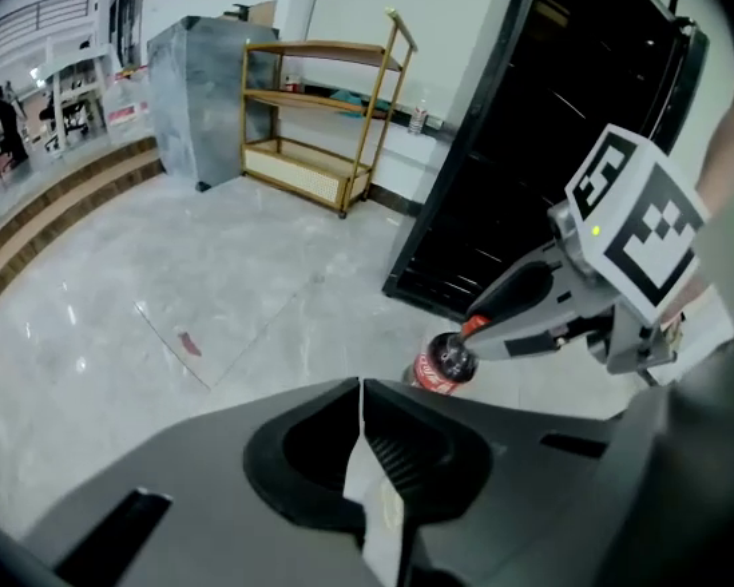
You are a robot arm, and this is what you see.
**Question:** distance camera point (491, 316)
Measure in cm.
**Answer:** About 19 cm

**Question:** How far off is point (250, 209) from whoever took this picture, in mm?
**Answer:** About 779 mm

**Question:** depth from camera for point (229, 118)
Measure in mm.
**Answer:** About 649 mm

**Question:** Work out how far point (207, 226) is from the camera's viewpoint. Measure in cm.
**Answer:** About 65 cm

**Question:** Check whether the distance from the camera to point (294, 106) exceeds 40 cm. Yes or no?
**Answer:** Yes

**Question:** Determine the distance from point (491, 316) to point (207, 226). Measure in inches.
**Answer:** About 37 in

